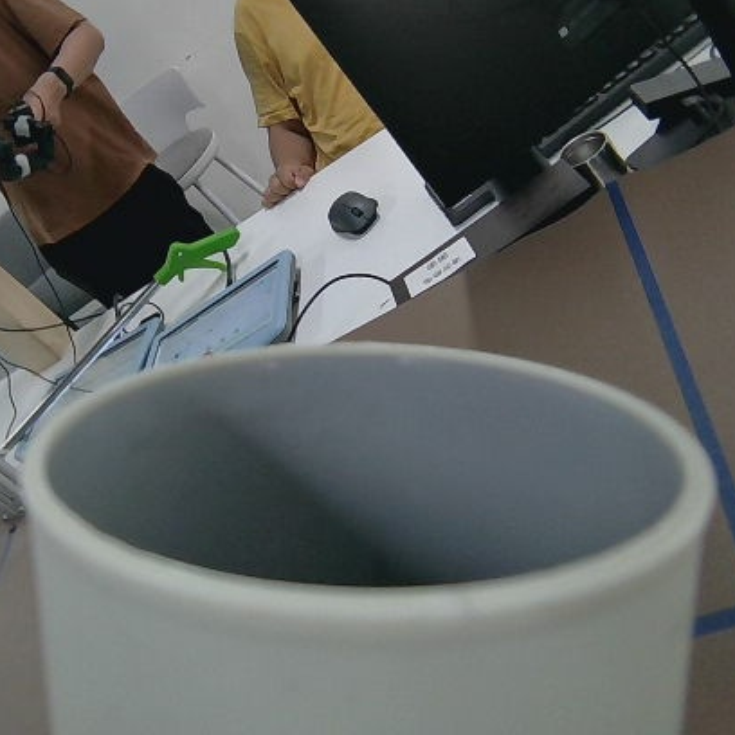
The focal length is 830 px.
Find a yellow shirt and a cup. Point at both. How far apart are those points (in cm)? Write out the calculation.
Yellow shirt: pixel (296, 78), depth ≈ 170.7 cm
Cup: pixel (364, 537), depth ≈ 14.8 cm
Gap across the image ≈ 49.7 cm
Depth gap = 170.7 - 14.8 = 155.9 cm
Distance = sqrt(gap across the image^2 + depth gap^2) = sqrt(49.7^2 + 155.9^2) = 163.6 cm
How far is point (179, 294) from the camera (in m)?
1.556
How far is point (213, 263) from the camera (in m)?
1.479
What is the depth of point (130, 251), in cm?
206.0
